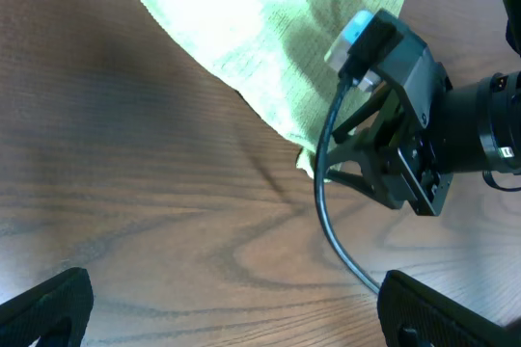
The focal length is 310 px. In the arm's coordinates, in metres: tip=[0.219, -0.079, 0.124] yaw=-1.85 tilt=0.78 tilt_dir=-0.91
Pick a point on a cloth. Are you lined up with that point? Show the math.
Cloth: at (259, 41)
Where the gripper would land if it went straight down: (127, 249)
Offset right in the picture ≈ 0.102 m
Offset up in the picture ≈ 0.180 m
Picture right, in the arm's axes = (cos(yaw), sin(yaw)) = (cos(-1.85), sin(-1.85)) = (-0.276, -0.961)
Picture up, in the arm's axes = (-sin(yaw), cos(yaw)) = (0.961, -0.276)
Move = offset right × picture right + offset up × picture up = 0.102 × (-0.276, -0.961) + 0.180 × (0.961, -0.276) = (0.145, -0.148) m
Target = tip + move = (0.219, -0.079) + (0.145, -0.148) = (0.364, -0.227) m
Length of the move = √(0.145² + (-0.148)²) = 0.207 m
Lined up (within 0.02 m)? 0.207 ≥ 0.02, so no
